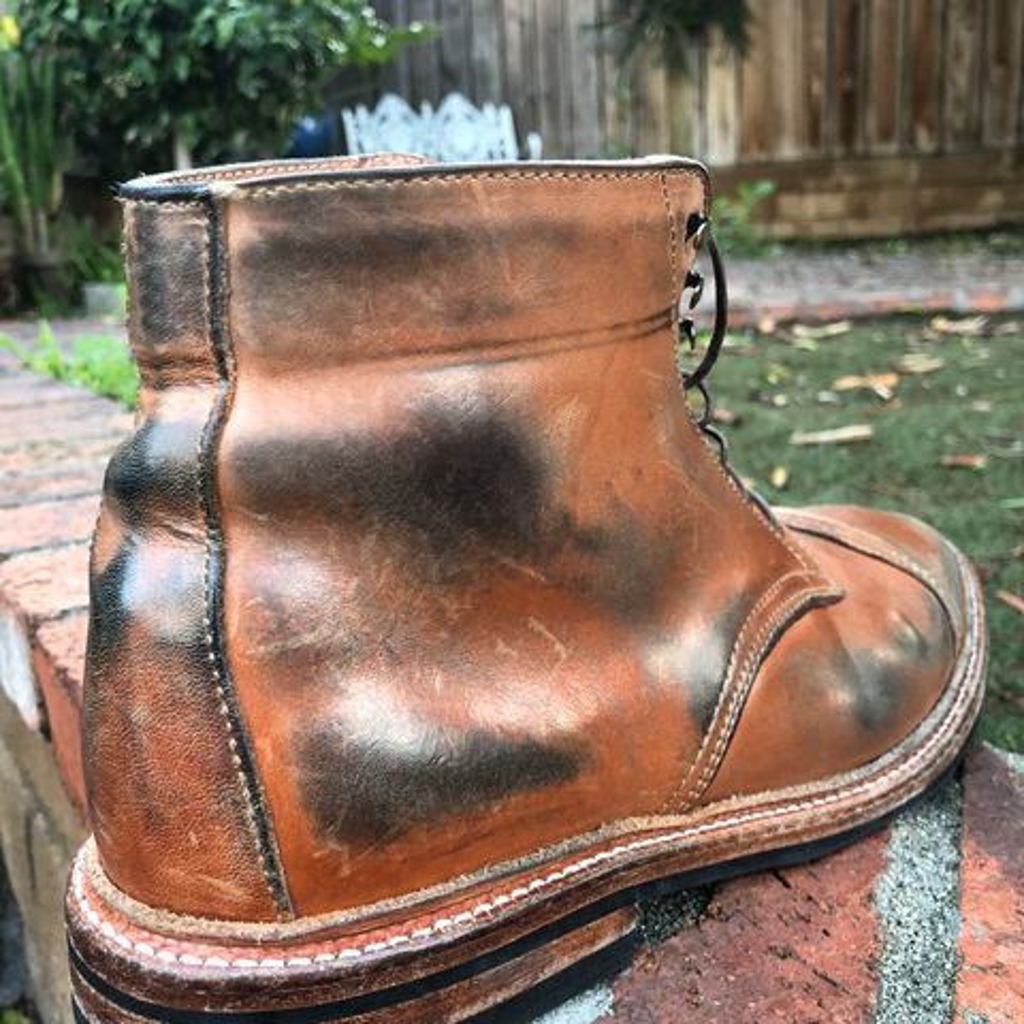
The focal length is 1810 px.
[request] Actual length of the boot heel counter, please. Tell me briefly.
[reply] 16.6 centimeters or so.
